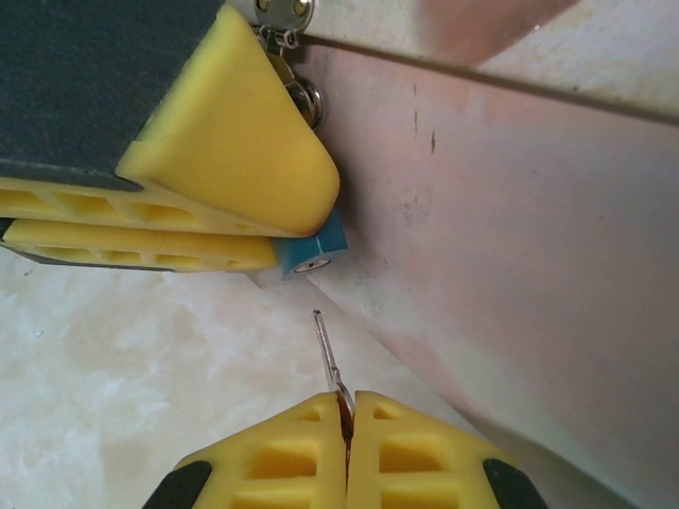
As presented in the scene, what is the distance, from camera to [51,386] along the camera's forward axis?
214 mm

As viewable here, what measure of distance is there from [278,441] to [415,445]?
0.023 meters

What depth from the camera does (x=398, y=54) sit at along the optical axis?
7.2 cm

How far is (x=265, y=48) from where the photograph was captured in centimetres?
9.5

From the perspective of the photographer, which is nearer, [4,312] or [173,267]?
[173,267]

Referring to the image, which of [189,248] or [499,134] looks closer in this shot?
[499,134]

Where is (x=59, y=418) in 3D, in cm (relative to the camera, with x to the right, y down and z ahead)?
(-13.7, 7.8, 20.2)

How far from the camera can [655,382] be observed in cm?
5.8

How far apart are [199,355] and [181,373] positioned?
0.012 m

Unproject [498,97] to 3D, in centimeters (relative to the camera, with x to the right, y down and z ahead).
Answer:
(2.3, -2.3, 6.0)

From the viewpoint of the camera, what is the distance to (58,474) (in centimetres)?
18.4

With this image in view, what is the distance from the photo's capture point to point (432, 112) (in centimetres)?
7.1

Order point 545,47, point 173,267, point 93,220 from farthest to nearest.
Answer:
1. point 173,267
2. point 93,220
3. point 545,47

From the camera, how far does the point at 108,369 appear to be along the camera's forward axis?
214mm

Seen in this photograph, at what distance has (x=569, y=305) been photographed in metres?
0.064

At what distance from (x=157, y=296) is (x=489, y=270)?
211mm

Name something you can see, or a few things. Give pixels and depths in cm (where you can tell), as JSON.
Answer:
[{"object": "padlock", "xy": [314, 252], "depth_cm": 8.7}, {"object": "key", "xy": [328, 358]}]
